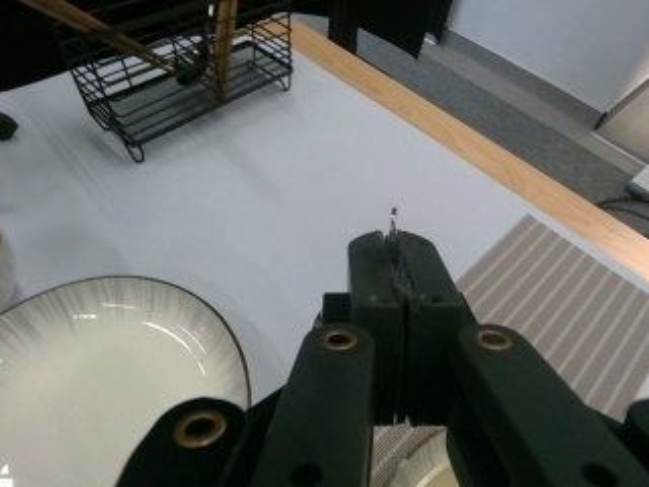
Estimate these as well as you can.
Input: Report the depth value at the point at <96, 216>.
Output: 38.8 cm
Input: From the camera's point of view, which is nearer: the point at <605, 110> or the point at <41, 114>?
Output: The point at <41, 114>
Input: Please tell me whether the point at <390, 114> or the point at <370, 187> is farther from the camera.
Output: The point at <390, 114>
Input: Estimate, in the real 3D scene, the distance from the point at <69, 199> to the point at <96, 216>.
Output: 3.3 cm
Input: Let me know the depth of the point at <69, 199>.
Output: 39.7 cm
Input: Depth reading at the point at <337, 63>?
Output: 60.0 cm
